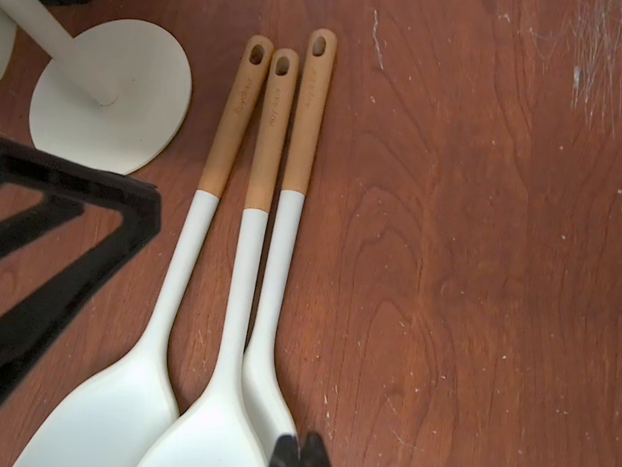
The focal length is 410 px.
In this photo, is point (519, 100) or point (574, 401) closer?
point (574, 401)

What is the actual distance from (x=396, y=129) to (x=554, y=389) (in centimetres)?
18.3

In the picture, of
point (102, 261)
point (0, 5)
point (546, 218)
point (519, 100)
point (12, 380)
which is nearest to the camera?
point (12, 380)

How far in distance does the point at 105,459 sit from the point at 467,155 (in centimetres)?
29.6

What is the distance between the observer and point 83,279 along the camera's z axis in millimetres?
120

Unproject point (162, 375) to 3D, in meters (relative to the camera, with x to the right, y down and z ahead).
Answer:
(-0.095, 0.084, 0.264)

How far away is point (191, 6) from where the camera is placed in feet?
1.15

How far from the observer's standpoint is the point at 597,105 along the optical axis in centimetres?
29.0

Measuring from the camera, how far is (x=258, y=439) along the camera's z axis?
0.24 metres

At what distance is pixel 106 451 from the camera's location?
0.823 feet

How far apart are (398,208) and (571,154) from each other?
0.12 metres

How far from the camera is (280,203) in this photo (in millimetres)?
286

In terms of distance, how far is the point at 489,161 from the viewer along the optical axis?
0.29 m

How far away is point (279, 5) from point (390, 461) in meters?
0.32

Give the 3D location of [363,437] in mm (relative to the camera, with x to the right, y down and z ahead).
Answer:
(31, 113, 250)

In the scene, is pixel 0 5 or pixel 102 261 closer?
pixel 102 261

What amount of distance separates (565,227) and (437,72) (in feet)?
0.44

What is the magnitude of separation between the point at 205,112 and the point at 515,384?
27.6cm

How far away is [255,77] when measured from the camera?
311mm

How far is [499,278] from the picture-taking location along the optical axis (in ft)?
0.87

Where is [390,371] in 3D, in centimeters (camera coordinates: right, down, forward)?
(4.8, 7.9, 25.8)

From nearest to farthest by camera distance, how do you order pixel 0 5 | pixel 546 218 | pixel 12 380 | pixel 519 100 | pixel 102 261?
pixel 12 380, pixel 102 261, pixel 0 5, pixel 546 218, pixel 519 100

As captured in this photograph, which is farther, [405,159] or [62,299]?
[405,159]
